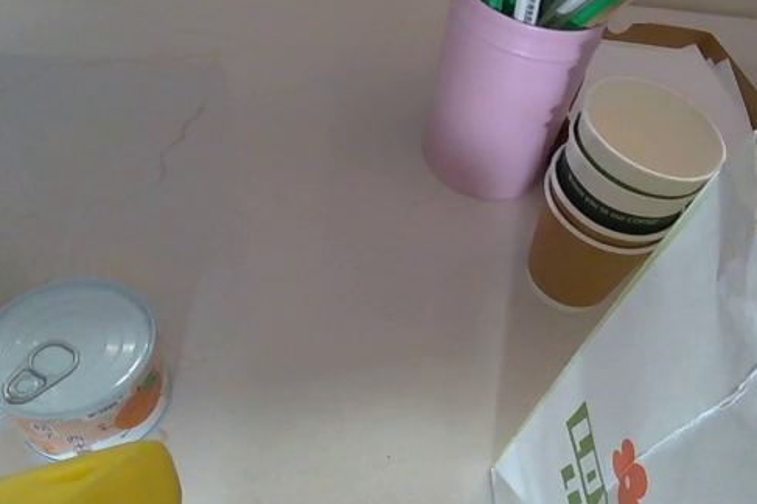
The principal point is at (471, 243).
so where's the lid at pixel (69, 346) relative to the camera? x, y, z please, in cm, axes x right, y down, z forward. (-19.3, 4.9, 29.0)
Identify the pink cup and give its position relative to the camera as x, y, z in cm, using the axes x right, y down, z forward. (2.6, -11.2, 40.4)
